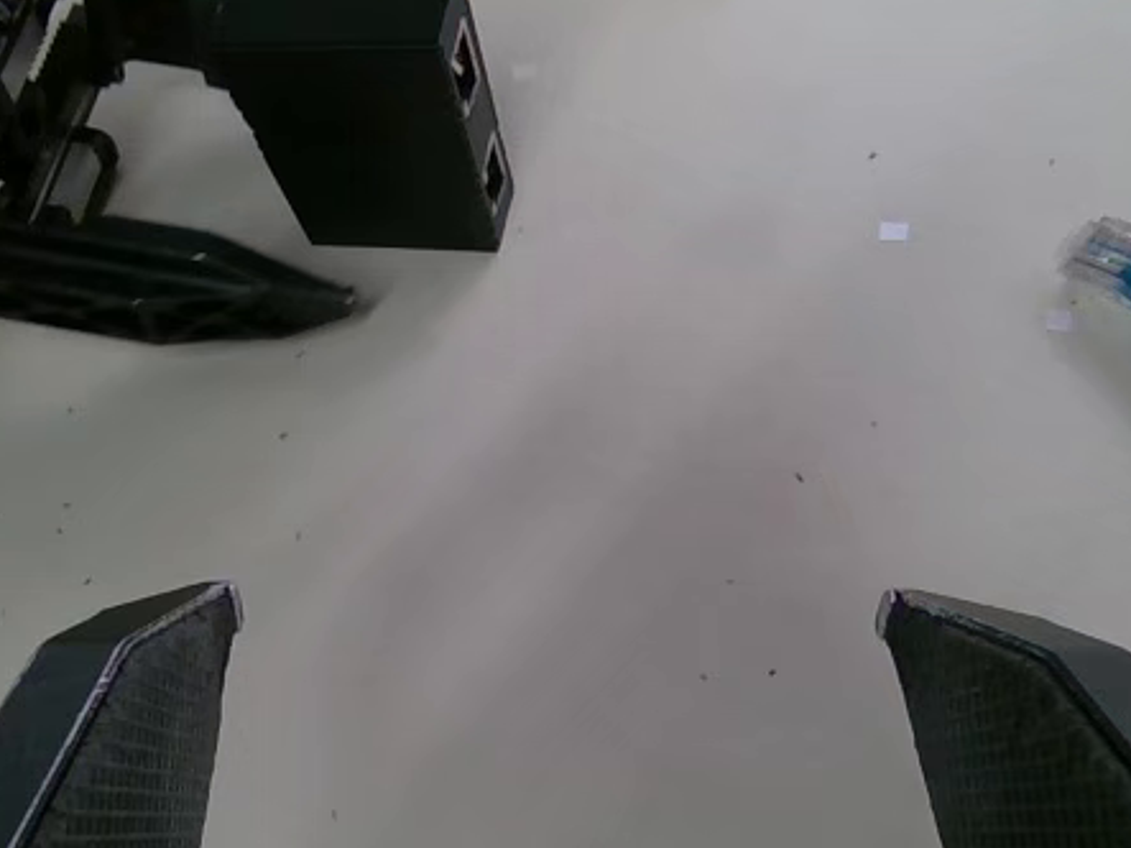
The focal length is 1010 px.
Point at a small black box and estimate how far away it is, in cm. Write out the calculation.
Location: (356, 77)
Edges: (242, 114), (495, 107)
Apparent size = √((495 − 242)² + (114 − 107)²) = 253 px
Physical size ≈ 4.7 cm
Distance = focal length × physical size ÷ apparent size = 1010 × 4.7 ÷ 253 = 18.8 cm
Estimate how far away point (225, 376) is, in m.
0.205
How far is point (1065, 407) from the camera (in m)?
0.168
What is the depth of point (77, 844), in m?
0.065
